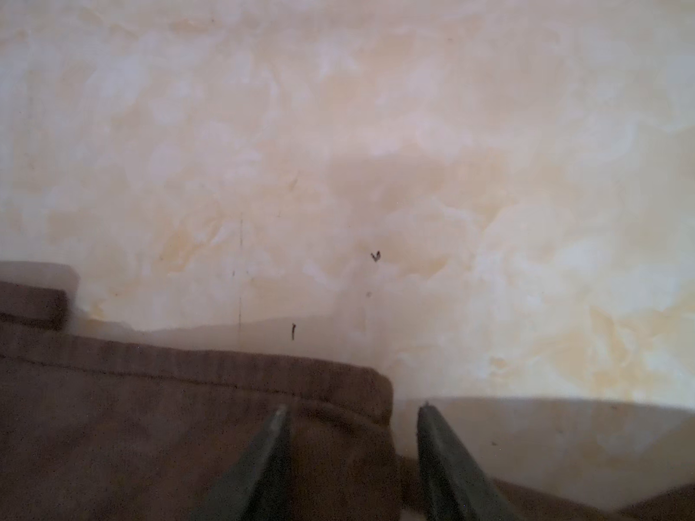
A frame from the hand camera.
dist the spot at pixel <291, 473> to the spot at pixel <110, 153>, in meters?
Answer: 0.17 meters
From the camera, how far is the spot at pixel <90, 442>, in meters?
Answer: 0.13 meters
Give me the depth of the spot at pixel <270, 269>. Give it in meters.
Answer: 0.14 meters
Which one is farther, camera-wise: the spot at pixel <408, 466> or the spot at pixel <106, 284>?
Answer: the spot at pixel <106, 284>
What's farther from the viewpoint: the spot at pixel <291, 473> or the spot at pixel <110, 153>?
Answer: the spot at pixel <110, 153>
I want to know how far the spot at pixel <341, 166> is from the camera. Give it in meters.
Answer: 0.14 meters
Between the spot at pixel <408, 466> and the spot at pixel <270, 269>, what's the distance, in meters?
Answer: 0.10 meters
